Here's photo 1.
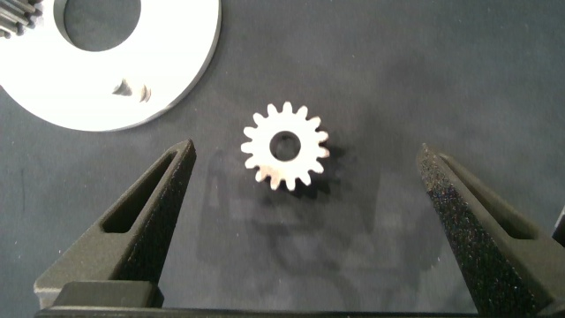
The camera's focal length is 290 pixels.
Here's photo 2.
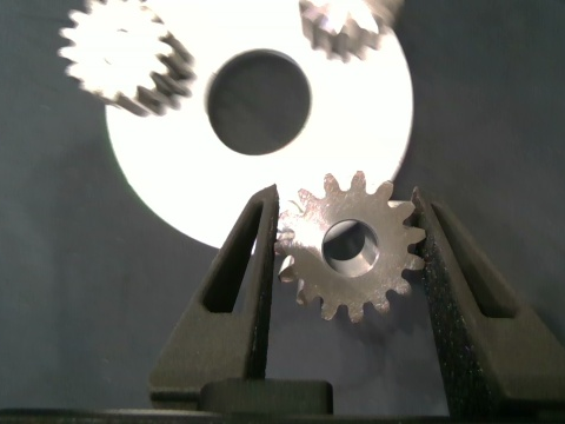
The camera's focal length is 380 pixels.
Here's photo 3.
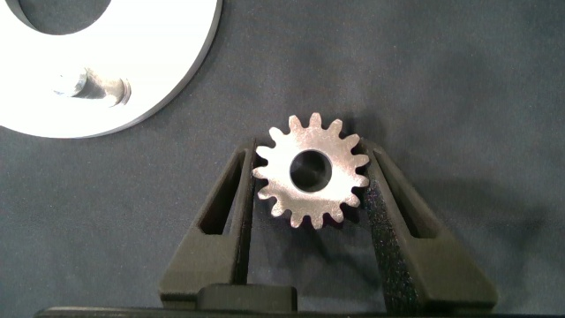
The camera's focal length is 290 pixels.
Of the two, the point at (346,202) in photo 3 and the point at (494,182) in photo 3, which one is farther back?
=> The point at (494,182) in photo 3
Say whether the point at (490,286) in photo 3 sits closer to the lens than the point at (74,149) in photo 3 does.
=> Yes
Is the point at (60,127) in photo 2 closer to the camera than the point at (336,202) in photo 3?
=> No
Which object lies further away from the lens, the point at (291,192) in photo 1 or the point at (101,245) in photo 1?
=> The point at (291,192) in photo 1
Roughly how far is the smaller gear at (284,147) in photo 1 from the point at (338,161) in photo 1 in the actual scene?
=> 1.3in
